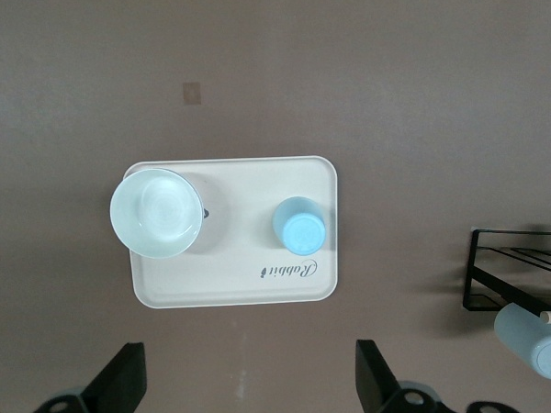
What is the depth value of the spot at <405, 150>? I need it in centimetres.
52.0
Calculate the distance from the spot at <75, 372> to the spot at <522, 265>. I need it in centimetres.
72.4
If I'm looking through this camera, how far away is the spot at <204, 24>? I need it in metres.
0.480
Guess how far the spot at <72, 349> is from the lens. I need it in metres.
0.544
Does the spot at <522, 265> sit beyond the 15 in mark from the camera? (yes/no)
Yes
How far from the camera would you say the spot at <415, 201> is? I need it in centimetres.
53.3
